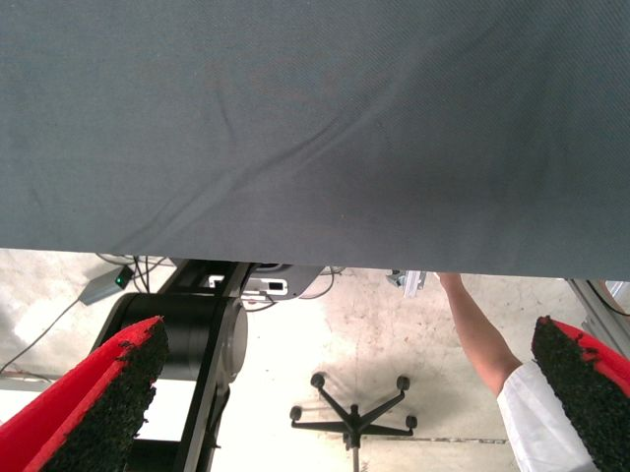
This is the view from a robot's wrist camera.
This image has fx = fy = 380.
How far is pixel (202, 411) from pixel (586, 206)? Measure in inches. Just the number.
16.6

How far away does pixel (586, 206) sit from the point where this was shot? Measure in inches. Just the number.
8.1

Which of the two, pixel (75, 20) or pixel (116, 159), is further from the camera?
pixel (116, 159)

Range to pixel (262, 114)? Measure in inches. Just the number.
7.1

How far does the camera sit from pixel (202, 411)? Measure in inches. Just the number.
17.1

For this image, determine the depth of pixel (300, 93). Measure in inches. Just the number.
6.8

